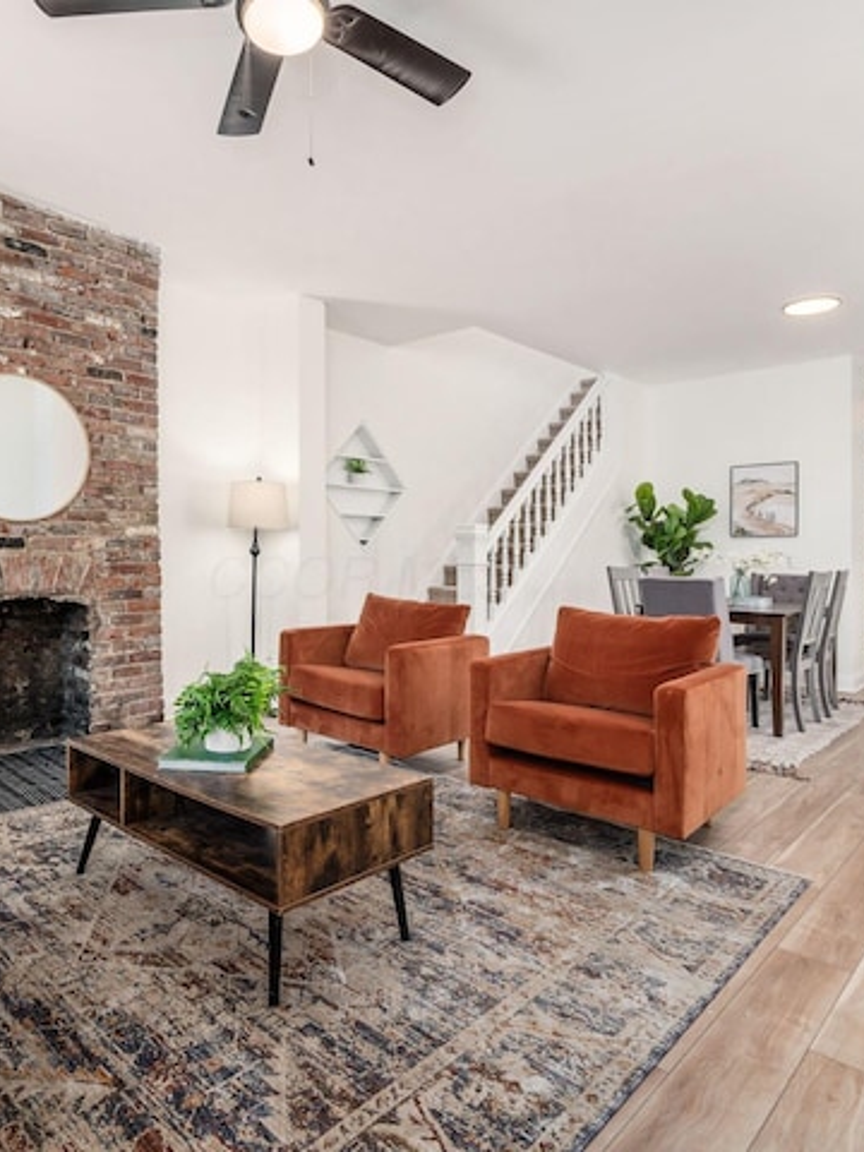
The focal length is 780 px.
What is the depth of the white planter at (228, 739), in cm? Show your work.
Edge pixels: (203, 741), (252, 741)
Actual span ≈ 14.8 cm
Span in pixels = 252 - 203 = 49 px
Depth = focal length * actual span / span in pixels = 780 * 14.8 / 49 = 235.6 cm
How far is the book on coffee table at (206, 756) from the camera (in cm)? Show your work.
Edge pixels: (158, 765), (272, 749)
Actual span ≈ 34.5 cm
Span in pixels = sqrt((272 - 158)^2 + (765 - 749)^2) = 115 px
Depth = focal length * actual span / span in pixels = 780 * 34.5 / 115 = 234.0 cm
